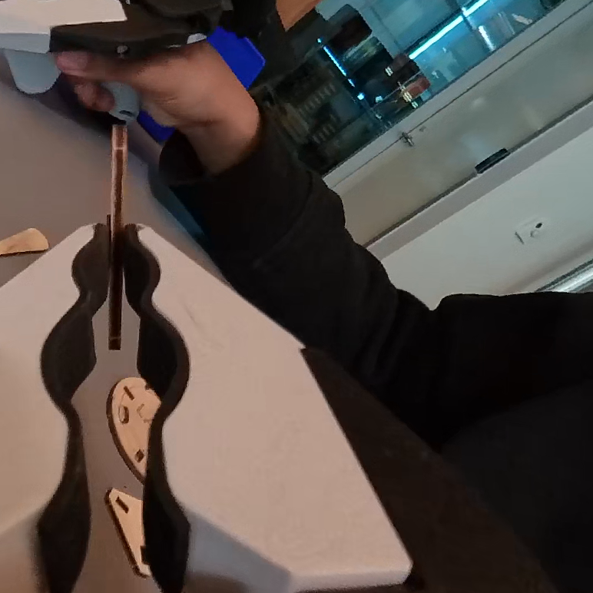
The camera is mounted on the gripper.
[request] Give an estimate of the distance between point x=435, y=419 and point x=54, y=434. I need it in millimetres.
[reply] I get 386 millimetres.
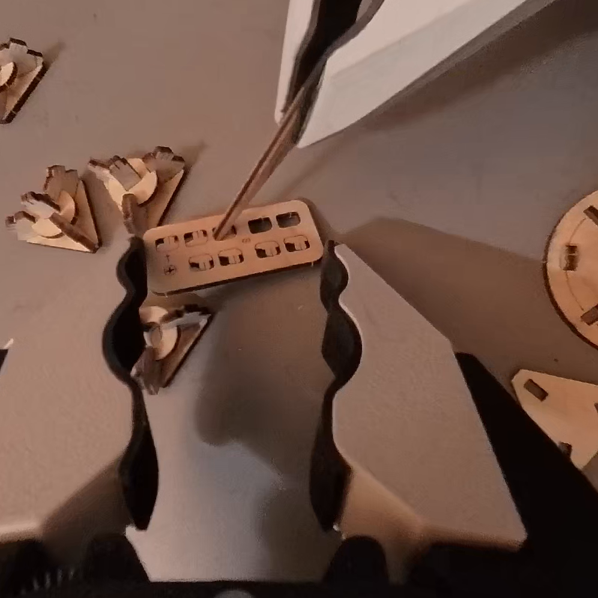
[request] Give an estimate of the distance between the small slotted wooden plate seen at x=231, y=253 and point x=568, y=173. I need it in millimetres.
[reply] I get 104 millimetres.
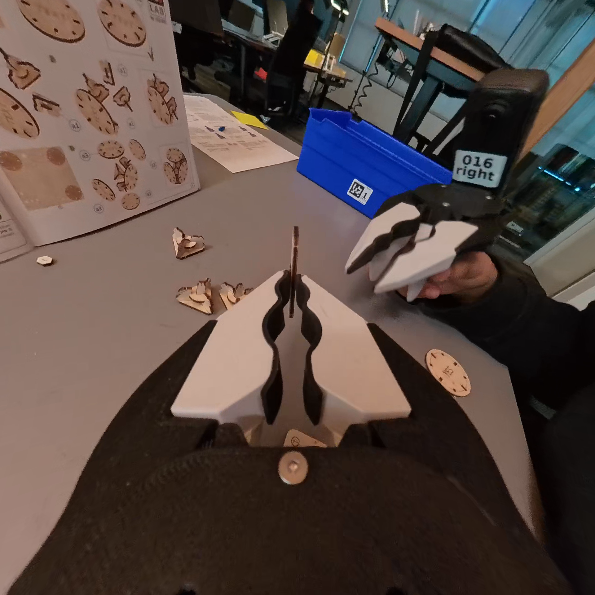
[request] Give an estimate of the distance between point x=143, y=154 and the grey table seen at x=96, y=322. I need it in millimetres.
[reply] I get 168 millimetres.
